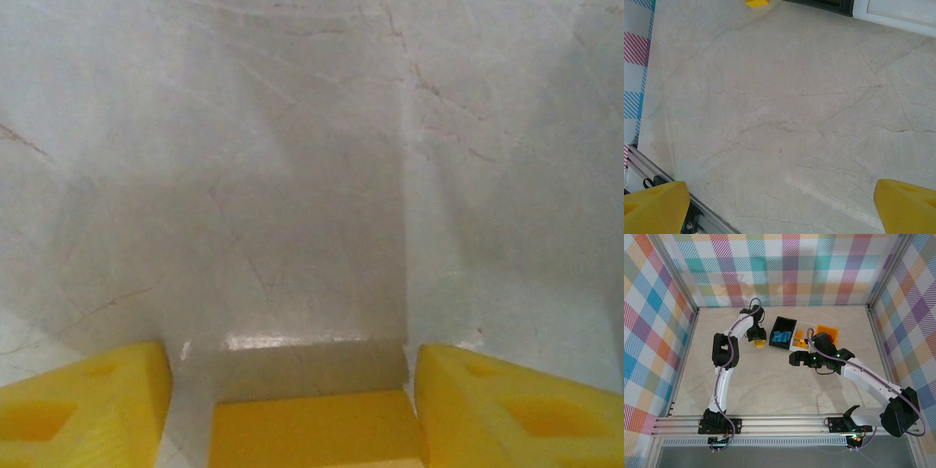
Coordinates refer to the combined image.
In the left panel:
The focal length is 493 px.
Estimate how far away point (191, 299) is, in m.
0.09
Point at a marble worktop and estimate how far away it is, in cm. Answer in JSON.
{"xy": [270, 72], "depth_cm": 7.3}
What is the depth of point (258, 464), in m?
0.08
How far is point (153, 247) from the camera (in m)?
0.08
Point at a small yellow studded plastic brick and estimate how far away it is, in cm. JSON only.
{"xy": [312, 434], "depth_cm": 8.7}
